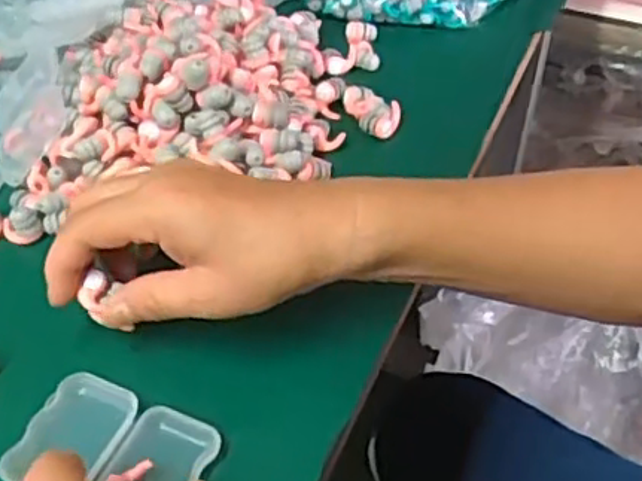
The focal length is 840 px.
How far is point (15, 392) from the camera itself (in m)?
0.38

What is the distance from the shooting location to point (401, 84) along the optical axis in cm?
53.2

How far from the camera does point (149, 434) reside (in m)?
0.35

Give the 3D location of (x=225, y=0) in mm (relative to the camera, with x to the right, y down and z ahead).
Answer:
(-60, -151, 524)

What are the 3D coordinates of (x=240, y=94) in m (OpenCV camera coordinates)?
(-0.044, -0.080, 0.458)

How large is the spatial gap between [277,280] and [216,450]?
2.96 inches

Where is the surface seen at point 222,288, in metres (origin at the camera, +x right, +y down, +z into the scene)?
(-0.040, 0.019, 0.340)

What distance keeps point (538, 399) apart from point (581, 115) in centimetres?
30.4

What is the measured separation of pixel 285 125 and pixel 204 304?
15.0 centimetres

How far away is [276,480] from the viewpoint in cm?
34.7

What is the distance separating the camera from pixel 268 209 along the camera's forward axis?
0.34 meters

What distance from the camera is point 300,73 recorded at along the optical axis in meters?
0.49

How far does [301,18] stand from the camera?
0.56 meters

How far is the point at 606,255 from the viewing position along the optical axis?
0.36 meters

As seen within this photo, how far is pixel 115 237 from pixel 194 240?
3.3cm

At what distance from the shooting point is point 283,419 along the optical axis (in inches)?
14.58
